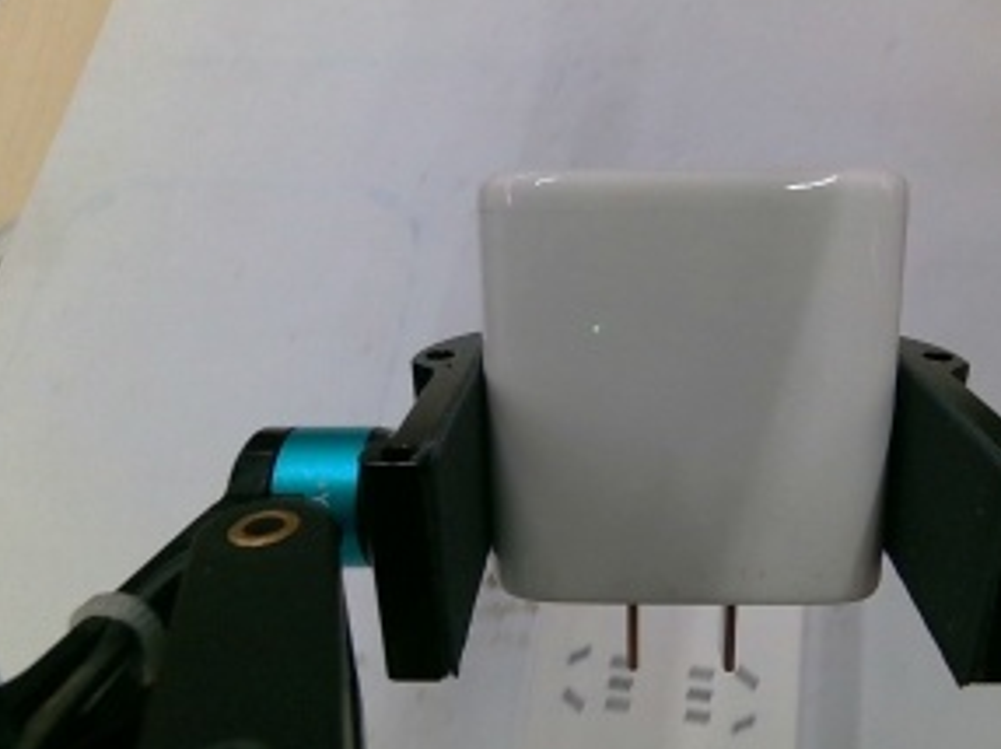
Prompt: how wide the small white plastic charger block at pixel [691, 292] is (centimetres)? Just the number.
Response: 4.9

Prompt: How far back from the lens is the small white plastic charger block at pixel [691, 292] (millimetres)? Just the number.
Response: 89

